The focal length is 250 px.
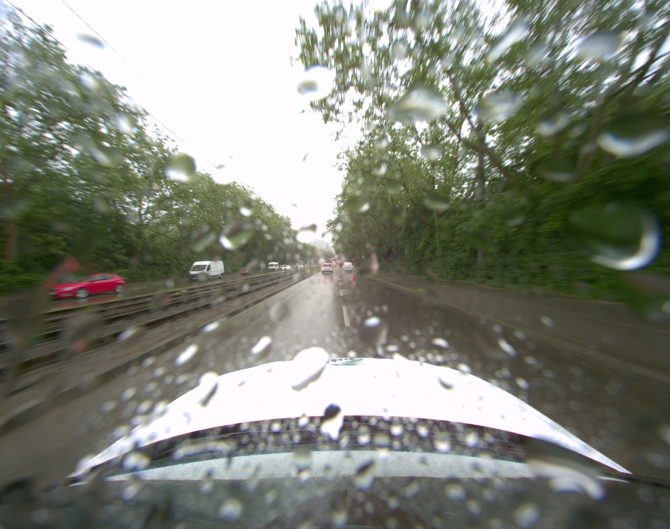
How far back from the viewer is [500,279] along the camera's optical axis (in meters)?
12.3

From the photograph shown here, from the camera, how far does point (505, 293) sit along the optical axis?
33.0 feet

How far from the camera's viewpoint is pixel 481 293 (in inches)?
407

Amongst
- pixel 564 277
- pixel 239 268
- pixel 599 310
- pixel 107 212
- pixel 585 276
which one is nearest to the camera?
pixel 599 310

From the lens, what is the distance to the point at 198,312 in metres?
7.90

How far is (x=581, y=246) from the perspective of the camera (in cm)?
920

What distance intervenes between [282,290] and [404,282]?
8.43 m

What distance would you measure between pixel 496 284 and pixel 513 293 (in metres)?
2.50

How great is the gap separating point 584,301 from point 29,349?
13500 millimetres

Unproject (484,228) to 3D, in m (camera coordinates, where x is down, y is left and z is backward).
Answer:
(-1.80, -7.71, -13.39)

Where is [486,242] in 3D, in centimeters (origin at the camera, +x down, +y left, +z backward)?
(-119, -875, -1494)

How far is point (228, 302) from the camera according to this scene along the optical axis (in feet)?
33.0

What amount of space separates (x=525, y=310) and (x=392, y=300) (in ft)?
15.2

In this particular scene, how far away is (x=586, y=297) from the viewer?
26.6 ft

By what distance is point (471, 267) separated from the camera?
15.5 meters

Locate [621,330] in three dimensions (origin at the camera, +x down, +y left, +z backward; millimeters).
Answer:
(1263, -5335, -4741)

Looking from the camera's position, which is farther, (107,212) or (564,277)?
(107,212)

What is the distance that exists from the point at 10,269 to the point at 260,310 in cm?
2071

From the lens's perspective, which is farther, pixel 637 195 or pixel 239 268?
pixel 239 268

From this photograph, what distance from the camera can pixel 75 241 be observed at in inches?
827

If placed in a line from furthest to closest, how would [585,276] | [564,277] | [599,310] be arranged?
[564,277]
[585,276]
[599,310]

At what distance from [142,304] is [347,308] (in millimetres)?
8102

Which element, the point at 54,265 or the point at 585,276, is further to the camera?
the point at 54,265
